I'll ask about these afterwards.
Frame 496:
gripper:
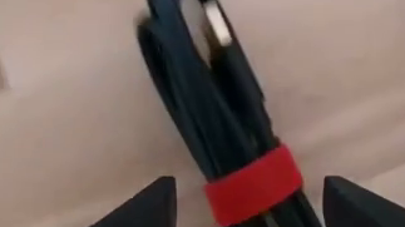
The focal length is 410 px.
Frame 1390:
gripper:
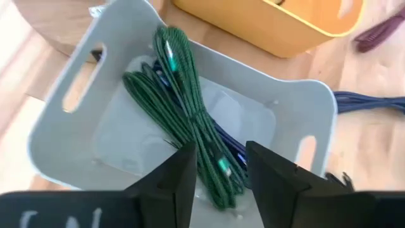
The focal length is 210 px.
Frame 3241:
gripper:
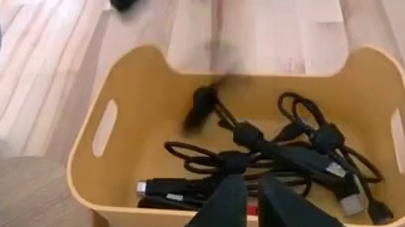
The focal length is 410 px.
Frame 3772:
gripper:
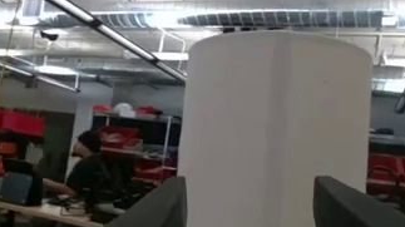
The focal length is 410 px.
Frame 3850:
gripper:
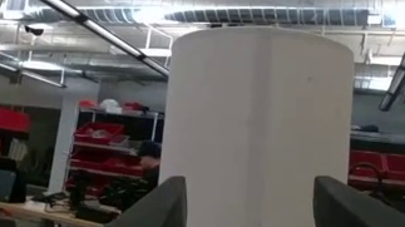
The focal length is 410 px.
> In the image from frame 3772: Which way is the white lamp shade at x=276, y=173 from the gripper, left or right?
Right.
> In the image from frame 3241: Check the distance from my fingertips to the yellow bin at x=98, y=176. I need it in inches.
Roughly 7.5 inches.
